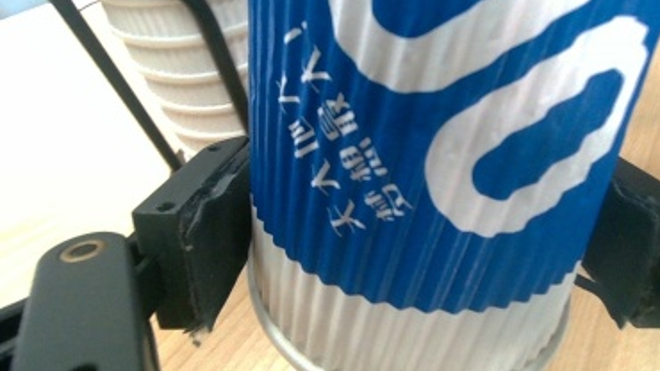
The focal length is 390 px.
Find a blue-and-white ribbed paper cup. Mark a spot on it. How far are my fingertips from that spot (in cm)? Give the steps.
Where the fingertips would meet: pixel (410, 191), depth: about 11.4 cm
Blue-and-white ribbed paper cup: pixel (448, 63), depth: about 4.9 cm
Forward = object depth - fingertip depth = 4.9 - 11.4 = -6.5 cm
Right of the fingertips: about -0.1 cm
Down from the fingertips: about -2.0 cm
Straight-line distance = sqrt(forward^2 + right^2 + down^2) = sqrt((-6.5)^2 + (-0.1)^2 + (-2.0)^2) = 6.8 cm
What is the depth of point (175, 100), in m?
0.155
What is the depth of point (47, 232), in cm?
21.0
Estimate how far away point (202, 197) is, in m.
0.074
